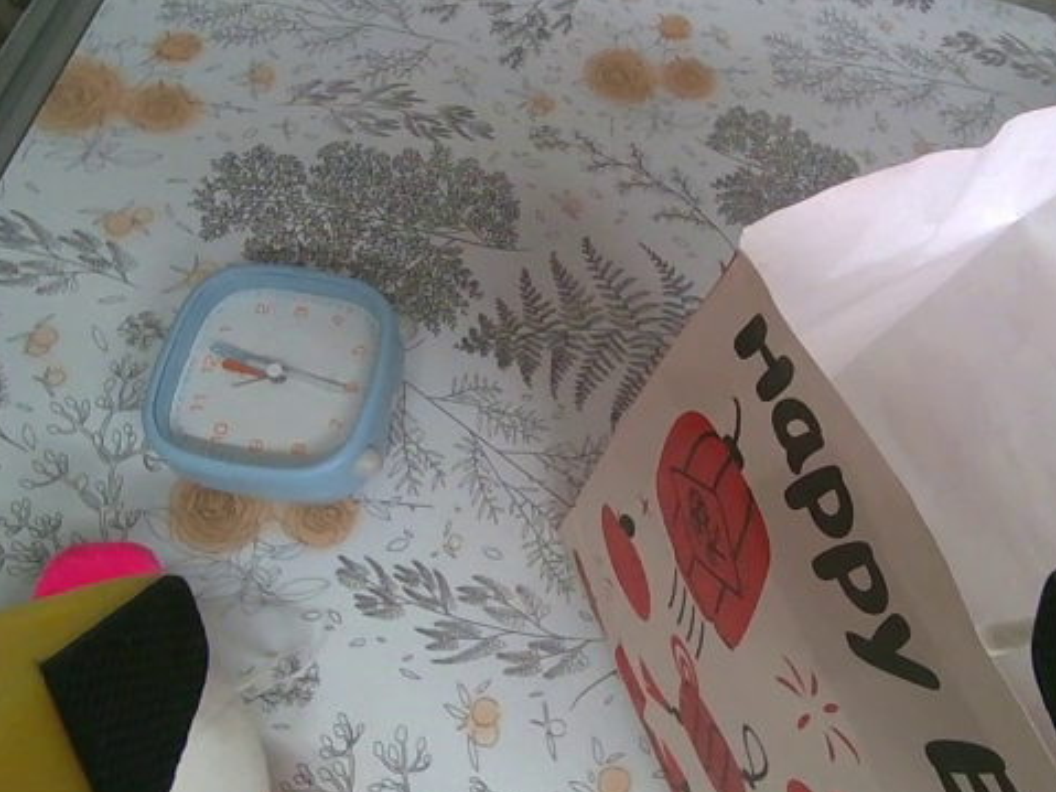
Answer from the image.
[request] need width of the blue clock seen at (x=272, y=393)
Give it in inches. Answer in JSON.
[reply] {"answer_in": 4}
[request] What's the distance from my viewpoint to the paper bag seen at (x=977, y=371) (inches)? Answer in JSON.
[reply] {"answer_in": 8}
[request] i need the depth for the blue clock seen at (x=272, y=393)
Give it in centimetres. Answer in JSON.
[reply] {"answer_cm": 34}
